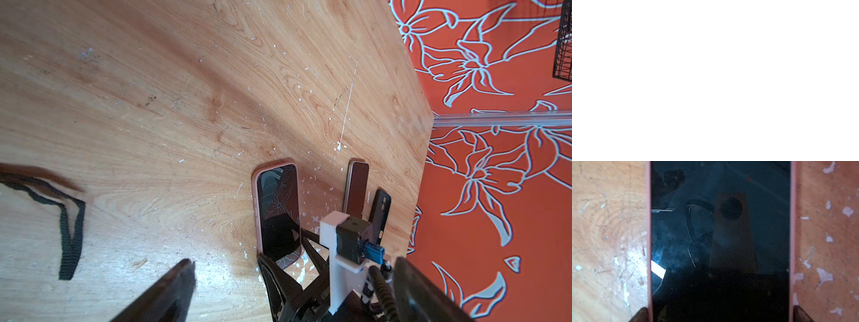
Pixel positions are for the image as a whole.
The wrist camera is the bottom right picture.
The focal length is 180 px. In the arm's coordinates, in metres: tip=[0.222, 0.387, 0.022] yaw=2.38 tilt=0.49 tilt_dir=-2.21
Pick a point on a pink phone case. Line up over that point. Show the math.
Pink phone case: pixel (649, 196)
Going straight down, the gripper lands at: (722, 316)
Gap right in the image ≈ -0.042 m
Gap up in the image ≈ 0.060 m
Image right, in the arm's axes = (cos(yaw), sin(yaw)) = (cos(2.38), sin(2.38)) = (-0.724, 0.690)
Image up, in the arm's axes = (-sin(yaw), cos(yaw)) = (-0.690, -0.724)
Move = gap right · image right + gap up · image up = -0.042 · (-0.724, 0.690) + 0.060 · (-0.690, -0.724) = (-0.011, -0.072) m
Target = tip + move = (0.222, 0.387) + (-0.011, -0.072) = (0.211, 0.315) m
Length of the move = √((-0.011)² + (-0.072)²) = 0.073 m
Already lined up (within 0.02 m)? 0.073 ≥ 0.02, so no
